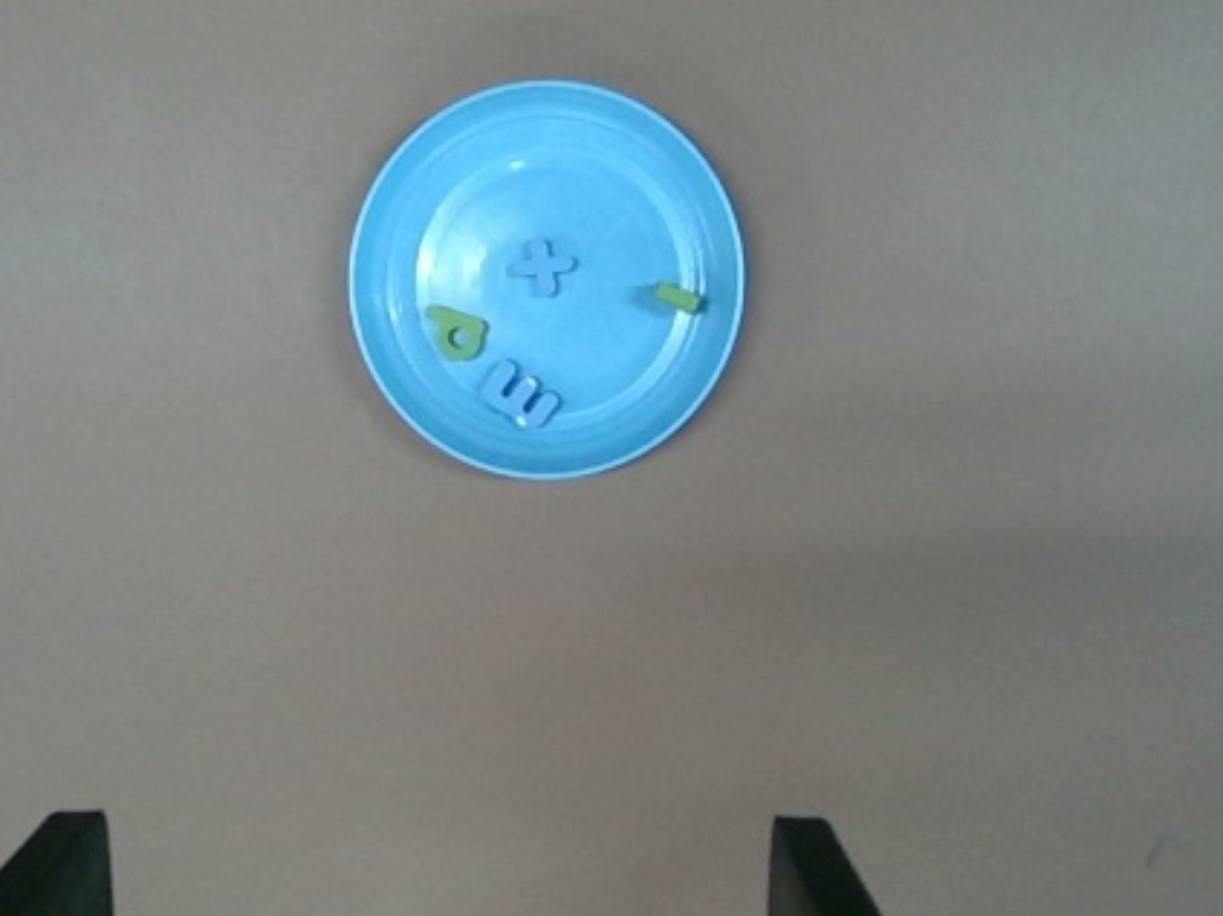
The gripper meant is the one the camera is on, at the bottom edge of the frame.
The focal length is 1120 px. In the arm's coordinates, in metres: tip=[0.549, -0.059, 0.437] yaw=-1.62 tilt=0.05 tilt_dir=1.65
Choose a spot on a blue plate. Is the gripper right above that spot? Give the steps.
Blue plate: at (547, 278)
Going straight down, the gripper lands at: (529, 495)
Error right in the picture ≈ 0.012 m
Error up in the picture ≈ 0.115 m
Picture right, in the arm's axes = (cos(yaw), sin(yaw)) = (cos(-1.62), sin(-1.62)) = (-0.049, -0.999)
Picture up, in the arm's axes = (-sin(yaw), cos(yaw)) = (0.999, -0.049)
Move = error right × picture right + error up × picture up = 0.012 × (-0.049, -0.999) + 0.115 × (0.999, -0.049) = (0.114, -0.018) m
New position = tip + move = (0.549, -0.059) + (0.114, -0.018) = (0.663, -0.077) m
Length of the move = √(0.114² + (-0.018)²) = 0.115 m
Lined up (within 0.02 m)? 0.115 ≥ 0.02, so no
